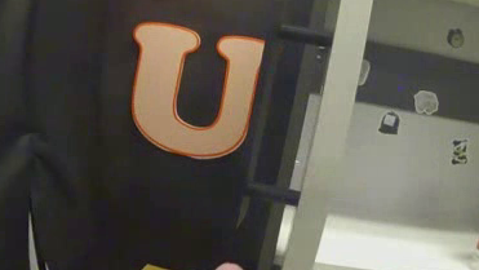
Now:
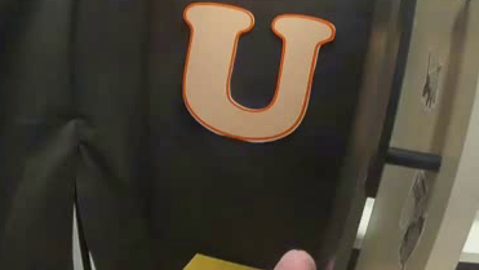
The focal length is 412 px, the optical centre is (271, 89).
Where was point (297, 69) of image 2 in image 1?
[240, 88]
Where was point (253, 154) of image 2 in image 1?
[198, 170]
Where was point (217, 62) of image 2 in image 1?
[164, 81]
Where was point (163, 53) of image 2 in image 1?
[114, 71]
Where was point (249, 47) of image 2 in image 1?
[195, 66]
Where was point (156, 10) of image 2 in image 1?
[108, 29]
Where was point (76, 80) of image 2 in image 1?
[31, 95]
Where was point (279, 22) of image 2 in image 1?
[224, 43]
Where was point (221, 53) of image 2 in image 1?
[168, 72]
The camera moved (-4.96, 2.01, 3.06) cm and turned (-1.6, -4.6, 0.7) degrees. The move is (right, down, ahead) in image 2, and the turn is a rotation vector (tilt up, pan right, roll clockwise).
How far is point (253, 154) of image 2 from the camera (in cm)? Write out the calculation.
Match in image 1: (198, 170)
Lens distortion: too large to triangulate
Depth by eye ≈ 84.8 cm
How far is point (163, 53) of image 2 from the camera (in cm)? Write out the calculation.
Match in image 1: (114, 71)
Lens distortion: too large to triangulate
Depth by eye ≈ 87.5 cm
